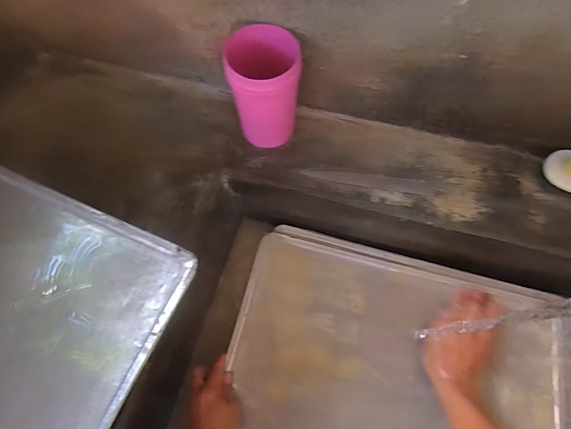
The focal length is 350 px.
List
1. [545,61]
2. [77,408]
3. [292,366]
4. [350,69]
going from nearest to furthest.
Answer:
[77,408]
[545,61]
[350,69]
[292,366]

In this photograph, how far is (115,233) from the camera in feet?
1.27

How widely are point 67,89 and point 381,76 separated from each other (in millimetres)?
474

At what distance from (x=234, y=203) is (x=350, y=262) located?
205mm

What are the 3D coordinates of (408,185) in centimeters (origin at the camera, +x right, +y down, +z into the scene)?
(16.9, -4.0, 48.1)

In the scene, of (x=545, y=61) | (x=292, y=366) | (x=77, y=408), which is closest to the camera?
(x=77, y=408)

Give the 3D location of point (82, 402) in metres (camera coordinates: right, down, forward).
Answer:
(-0.194, 0.179, 0.333)

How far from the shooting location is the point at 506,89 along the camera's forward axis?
1.351ft

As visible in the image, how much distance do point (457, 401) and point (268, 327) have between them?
0.25 metres

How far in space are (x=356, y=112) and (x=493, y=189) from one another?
21.6 cm

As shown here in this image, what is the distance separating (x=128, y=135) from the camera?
52.7 centimetres

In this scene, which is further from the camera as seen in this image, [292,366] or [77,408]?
[292,366]

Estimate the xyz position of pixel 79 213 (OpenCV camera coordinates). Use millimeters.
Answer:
(-231, -2, 390)

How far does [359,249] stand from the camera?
0.56 metres

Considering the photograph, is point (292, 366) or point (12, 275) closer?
point (12, 275)

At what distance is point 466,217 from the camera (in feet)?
1.53

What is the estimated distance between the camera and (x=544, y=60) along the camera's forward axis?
1.207 ft

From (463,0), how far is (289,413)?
0.52 m

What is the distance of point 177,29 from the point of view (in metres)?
0.47

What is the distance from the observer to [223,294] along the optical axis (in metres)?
0.59

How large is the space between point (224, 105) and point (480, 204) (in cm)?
40.0

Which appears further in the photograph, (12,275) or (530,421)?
(530,421)

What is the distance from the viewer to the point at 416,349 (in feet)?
1.61
